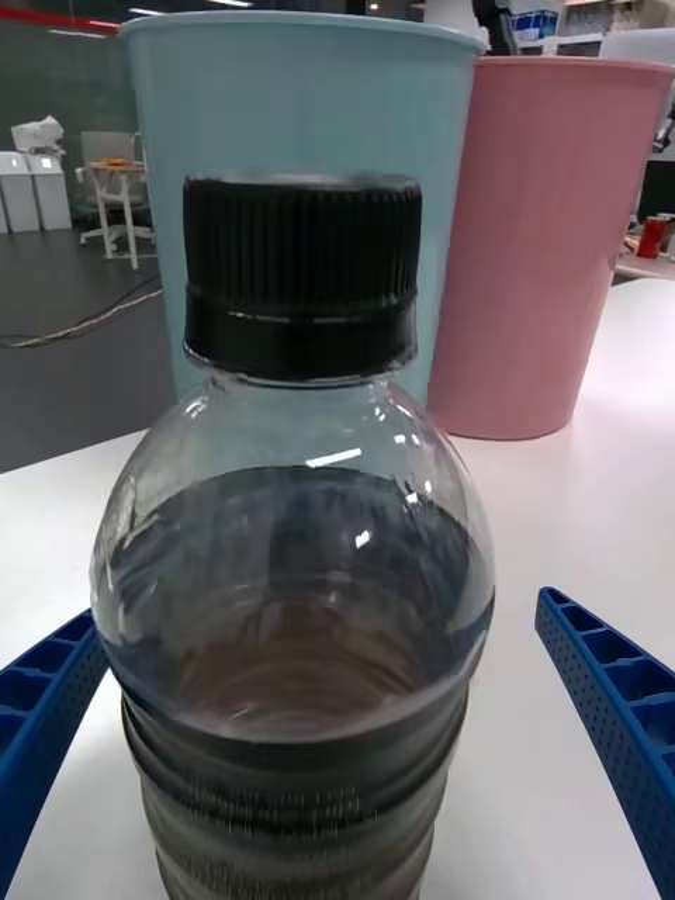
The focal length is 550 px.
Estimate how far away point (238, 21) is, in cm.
18.9
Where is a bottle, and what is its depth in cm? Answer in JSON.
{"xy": [294, 611], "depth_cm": 7.7}
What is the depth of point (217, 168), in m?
0.218
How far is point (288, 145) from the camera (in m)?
0.208
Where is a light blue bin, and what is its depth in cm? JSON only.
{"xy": [196, 92], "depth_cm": 20.6}
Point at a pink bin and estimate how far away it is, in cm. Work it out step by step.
Position in the image: (549, 179)
Endpoints: (521, 438), (576, 59)
Span in pixels = √((576 − 521)² + (438 − 59)²) = 383 px
Actual span ≈ 22.0 cm
Distance from the camera = focal length × actual span ÷ span in pixels = 550 × 22.0 ÷ 383 = 31.6 cm
